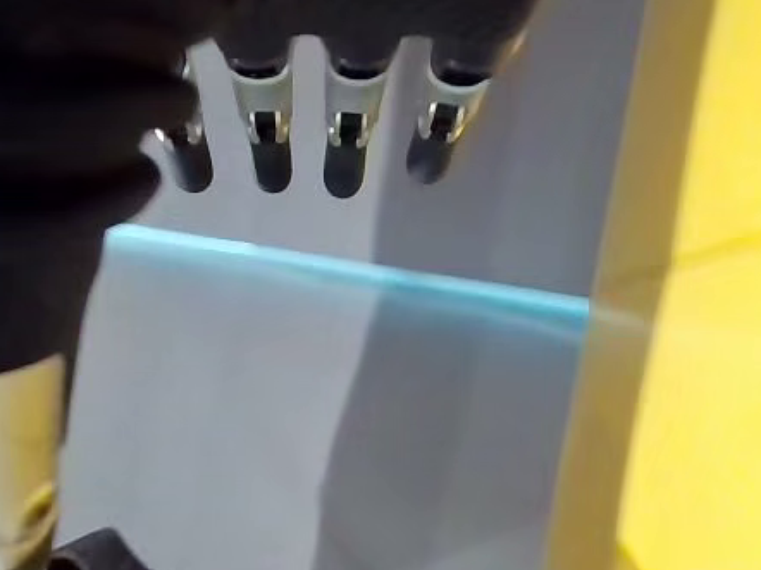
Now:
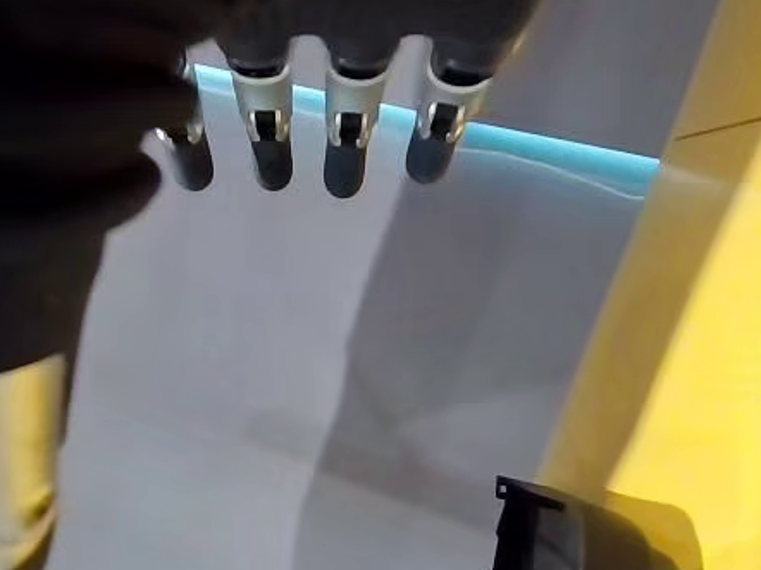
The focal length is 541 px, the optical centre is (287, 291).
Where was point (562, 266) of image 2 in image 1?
[523, 408]
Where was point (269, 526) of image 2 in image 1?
out of view
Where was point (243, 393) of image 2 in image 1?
[211, 554]
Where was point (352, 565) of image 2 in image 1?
out of view
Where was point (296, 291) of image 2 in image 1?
[268, 439]
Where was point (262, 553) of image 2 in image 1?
out of view
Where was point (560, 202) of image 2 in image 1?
[513, 347]
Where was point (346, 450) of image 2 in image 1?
out of view
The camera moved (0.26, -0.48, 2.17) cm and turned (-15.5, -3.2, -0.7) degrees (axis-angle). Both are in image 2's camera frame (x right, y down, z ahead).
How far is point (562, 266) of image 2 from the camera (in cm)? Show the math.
In image 1: (523, 408)
Lens distortion: small
Without the rotation = (523, 408) rotated by (15.5, 3.2, 0.7) degrees = (554, 264)
Parallax in x = 554 - 562 = -8 px, too small to triangulate
Depth ≈ 65.2 cm
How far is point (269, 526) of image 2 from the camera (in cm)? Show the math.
In image 1: out of view, so can't triangulate
Depth ≈ 83.9 cm
